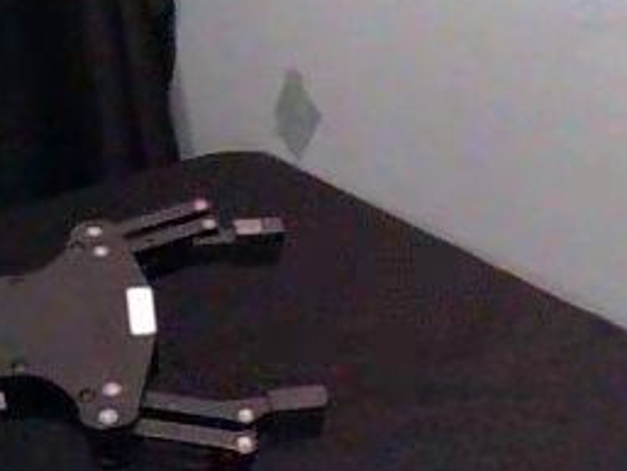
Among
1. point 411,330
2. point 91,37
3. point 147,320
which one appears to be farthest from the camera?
point 91,37

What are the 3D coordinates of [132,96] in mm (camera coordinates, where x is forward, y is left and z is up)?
(930, 175, 134)

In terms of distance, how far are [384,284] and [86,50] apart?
0.444m

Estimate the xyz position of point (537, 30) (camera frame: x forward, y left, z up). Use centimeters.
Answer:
(53.3, -12.1, 11.0)

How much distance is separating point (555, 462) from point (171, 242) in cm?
20.6

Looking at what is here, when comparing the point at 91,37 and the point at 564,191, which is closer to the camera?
the point at 564,191

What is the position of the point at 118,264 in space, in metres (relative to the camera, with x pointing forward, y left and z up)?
(0.324, 0.067, -0.010)

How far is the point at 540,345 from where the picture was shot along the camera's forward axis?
523 millimetres

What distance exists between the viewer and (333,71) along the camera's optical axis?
714 millimetres

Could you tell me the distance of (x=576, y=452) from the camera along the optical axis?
0.438 m

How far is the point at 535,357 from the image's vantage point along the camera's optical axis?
0.510 metres

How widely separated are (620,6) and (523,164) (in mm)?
118

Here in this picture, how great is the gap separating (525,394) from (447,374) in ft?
0.138

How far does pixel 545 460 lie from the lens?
434 mm

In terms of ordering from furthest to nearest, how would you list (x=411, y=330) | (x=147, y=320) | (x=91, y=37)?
(x=91, y=37) → (x=411, y=330) → (x=147, y=320)

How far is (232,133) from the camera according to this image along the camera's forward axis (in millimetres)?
885

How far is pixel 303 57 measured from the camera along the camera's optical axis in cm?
74.5

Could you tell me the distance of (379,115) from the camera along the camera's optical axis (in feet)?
2.236

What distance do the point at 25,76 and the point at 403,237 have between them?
458mm

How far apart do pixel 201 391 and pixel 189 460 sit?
0.710 feet

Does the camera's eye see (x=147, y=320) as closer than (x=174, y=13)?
Yes

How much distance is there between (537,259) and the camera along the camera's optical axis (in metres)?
0.585
